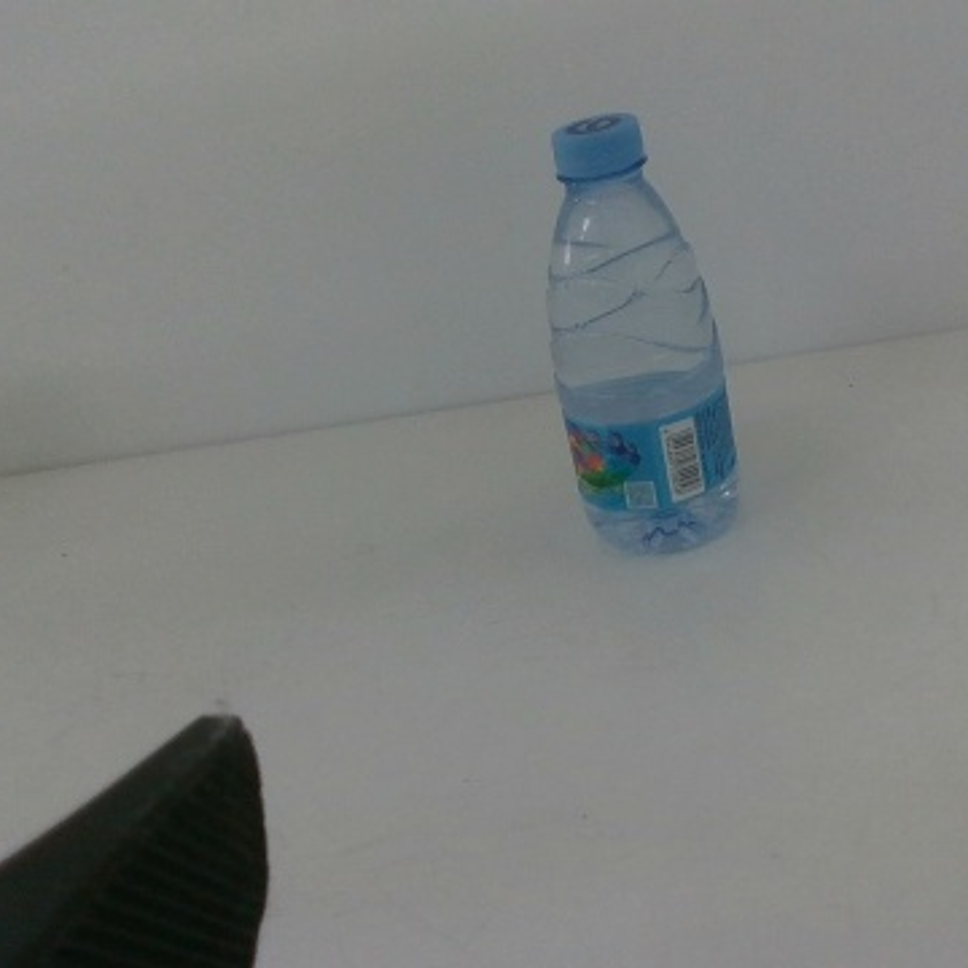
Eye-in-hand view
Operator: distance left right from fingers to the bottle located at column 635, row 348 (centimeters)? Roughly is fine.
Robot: Right by 2 cm
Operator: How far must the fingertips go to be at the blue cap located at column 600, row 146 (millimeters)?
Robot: 345 mm
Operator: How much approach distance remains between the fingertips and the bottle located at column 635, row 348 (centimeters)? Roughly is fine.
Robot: 34 cm
